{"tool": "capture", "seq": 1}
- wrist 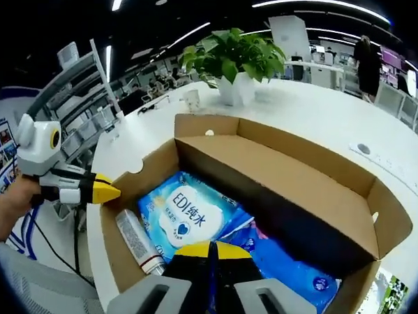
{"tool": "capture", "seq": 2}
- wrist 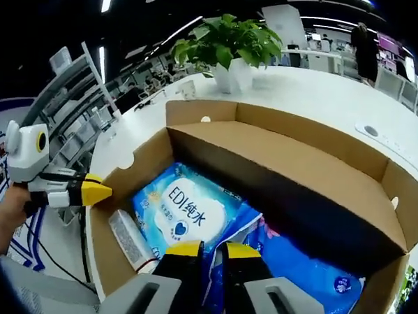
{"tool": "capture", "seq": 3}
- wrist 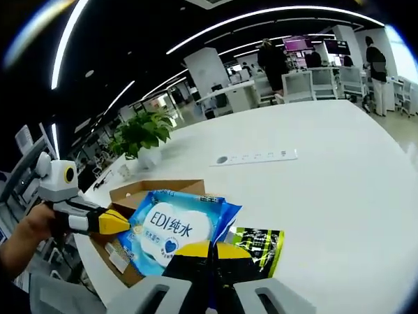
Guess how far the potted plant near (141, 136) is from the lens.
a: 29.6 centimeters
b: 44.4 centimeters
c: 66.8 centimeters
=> c
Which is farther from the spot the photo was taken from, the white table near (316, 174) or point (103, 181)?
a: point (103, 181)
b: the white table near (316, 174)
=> a
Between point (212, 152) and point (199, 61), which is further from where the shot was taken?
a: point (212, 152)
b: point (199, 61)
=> b
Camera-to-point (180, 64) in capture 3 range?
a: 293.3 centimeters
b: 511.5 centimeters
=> b
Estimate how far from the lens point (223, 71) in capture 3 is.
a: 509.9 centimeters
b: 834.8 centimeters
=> a
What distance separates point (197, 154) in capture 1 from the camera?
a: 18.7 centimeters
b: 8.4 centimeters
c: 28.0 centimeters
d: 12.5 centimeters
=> a
